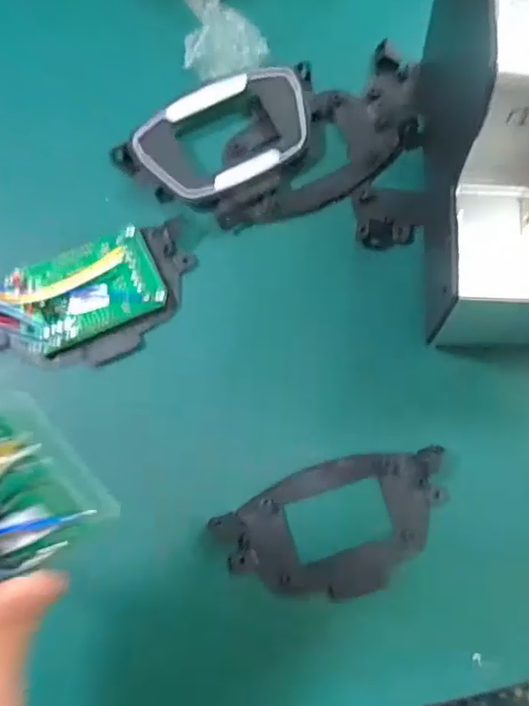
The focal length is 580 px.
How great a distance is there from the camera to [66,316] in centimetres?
33.8

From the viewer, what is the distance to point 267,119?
36.3 centimetres

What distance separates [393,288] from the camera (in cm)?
32.9

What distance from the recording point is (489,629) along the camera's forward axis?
0.287 metres

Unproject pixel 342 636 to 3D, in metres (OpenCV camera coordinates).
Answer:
(0.043, 0.150, 0.289)

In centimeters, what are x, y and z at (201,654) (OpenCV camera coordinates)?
(-2.9, 15.4, 29.0)

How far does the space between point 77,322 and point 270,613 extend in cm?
18.5

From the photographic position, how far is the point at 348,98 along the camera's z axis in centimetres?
36.3

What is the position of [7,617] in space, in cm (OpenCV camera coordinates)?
(-8.0, 8.7, 19.9)

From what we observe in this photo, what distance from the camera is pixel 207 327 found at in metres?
0.338

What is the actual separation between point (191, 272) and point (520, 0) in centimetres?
20.5

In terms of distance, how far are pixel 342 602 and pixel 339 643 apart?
2.0 cm

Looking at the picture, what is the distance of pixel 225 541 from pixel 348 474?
7.2 centimetres

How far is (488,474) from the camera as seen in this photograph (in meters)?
0.308

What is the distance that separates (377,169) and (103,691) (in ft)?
1.038

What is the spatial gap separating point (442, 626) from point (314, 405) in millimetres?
141

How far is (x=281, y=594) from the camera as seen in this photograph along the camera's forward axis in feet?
0.970

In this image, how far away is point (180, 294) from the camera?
34.2 cm

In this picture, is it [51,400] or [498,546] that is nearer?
[498,546]

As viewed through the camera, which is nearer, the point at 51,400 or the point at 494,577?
the point at 494,577
